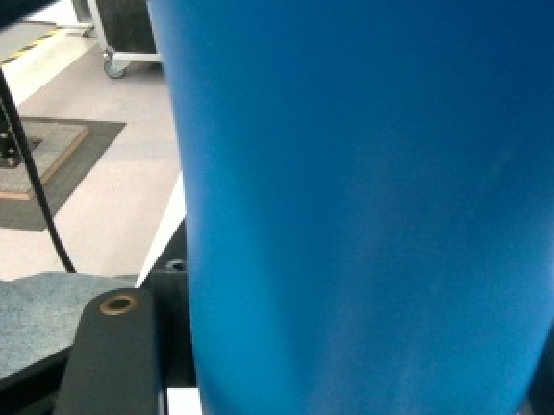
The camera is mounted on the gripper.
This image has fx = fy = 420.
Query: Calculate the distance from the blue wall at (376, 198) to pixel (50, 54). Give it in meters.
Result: 2.76 m
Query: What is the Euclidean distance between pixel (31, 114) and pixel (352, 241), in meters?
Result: 2.08 m
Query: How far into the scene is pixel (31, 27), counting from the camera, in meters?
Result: 2.85 m
